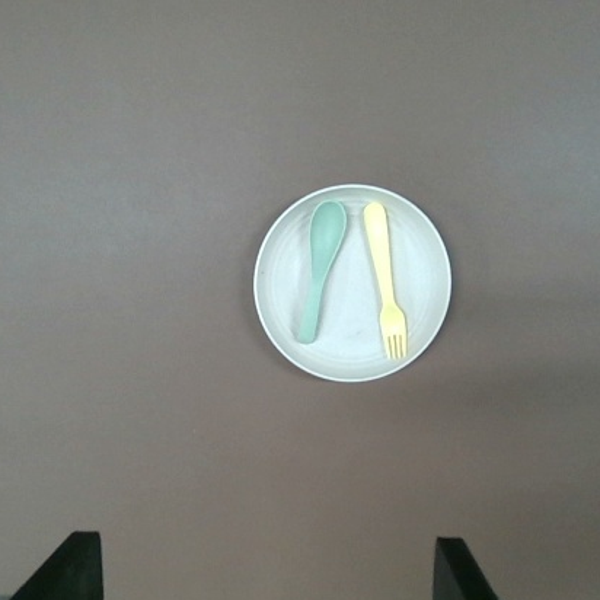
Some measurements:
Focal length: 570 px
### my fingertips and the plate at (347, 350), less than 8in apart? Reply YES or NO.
NO

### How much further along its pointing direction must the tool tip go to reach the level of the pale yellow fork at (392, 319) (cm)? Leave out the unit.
43.3

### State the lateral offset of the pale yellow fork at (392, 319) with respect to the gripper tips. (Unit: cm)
right 10.1

